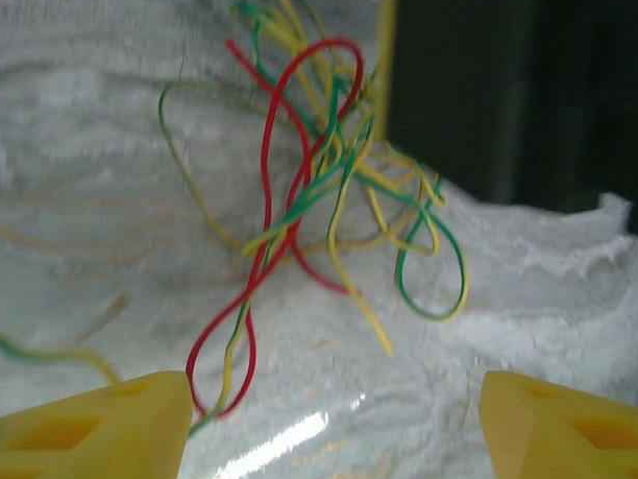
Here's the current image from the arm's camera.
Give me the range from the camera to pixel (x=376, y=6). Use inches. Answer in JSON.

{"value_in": 8.8}

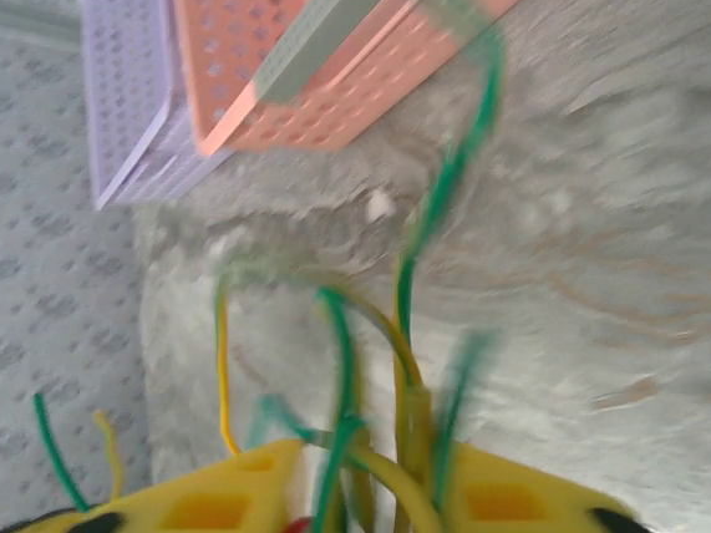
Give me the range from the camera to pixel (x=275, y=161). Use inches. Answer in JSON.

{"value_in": 13.9}

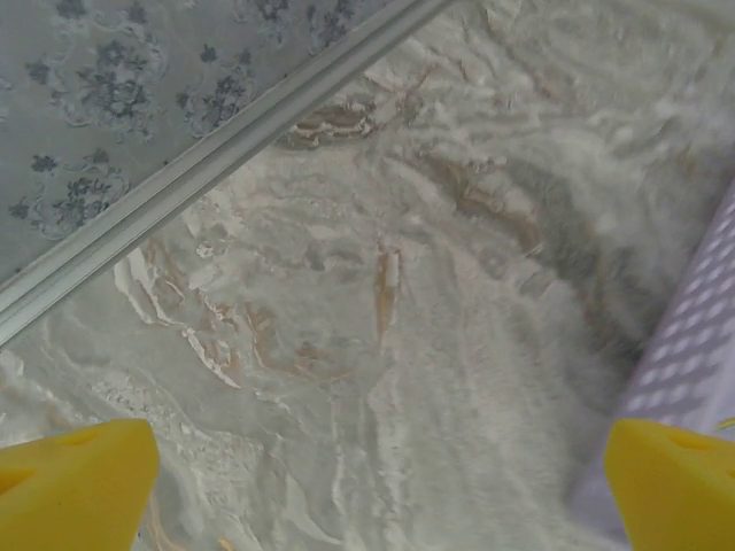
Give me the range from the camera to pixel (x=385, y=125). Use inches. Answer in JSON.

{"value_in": 11.1}

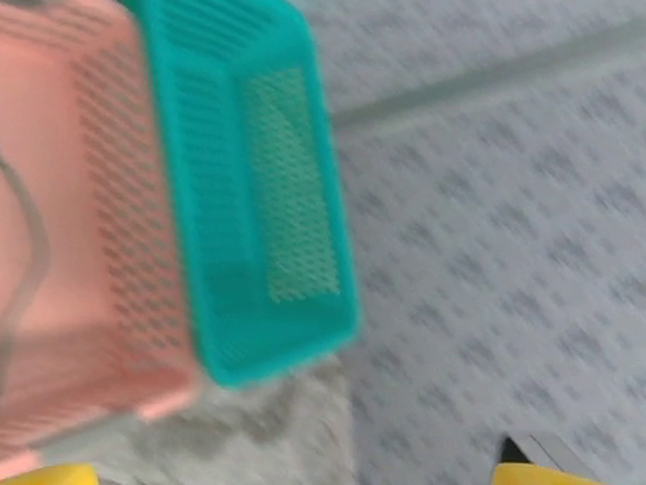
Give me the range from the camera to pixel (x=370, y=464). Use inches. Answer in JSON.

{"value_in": 34.5}

